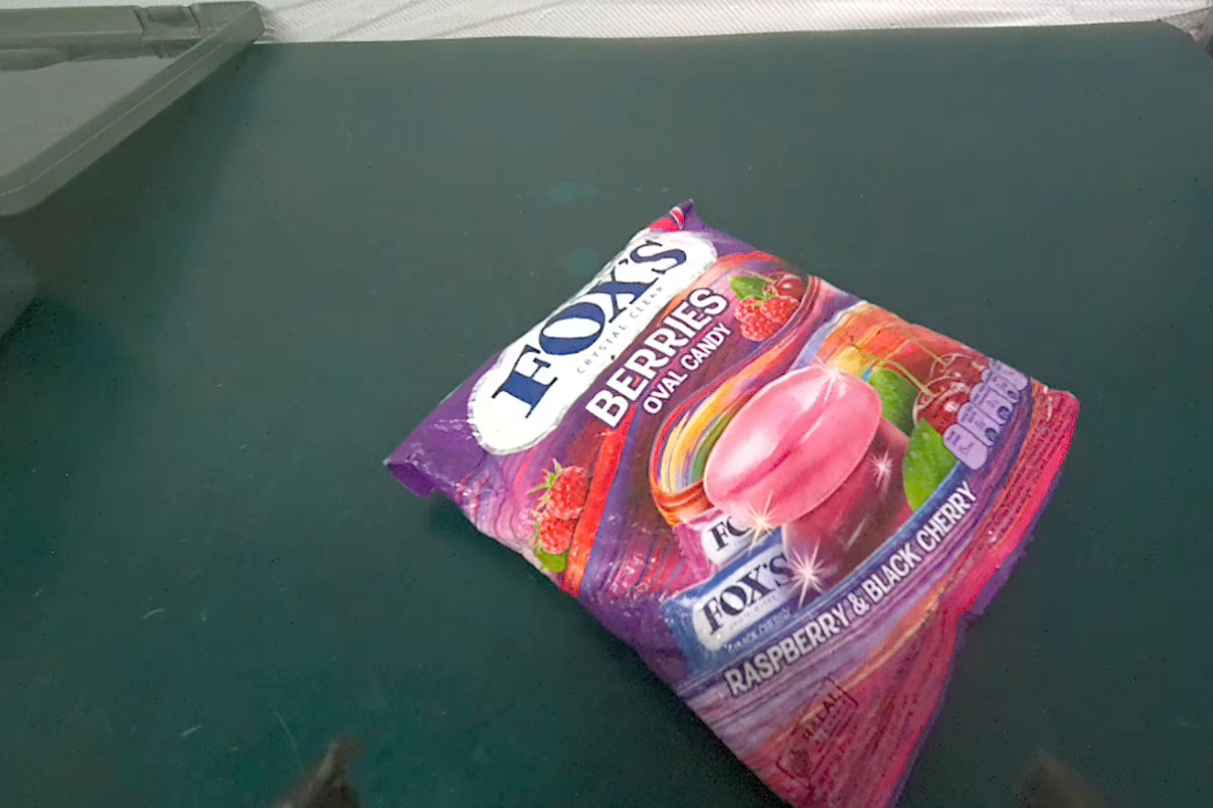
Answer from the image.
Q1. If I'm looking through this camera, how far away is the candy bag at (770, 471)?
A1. The range from the camera to the candy bag at (770, 471) is 17 cm.

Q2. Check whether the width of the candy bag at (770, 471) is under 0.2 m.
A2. yes

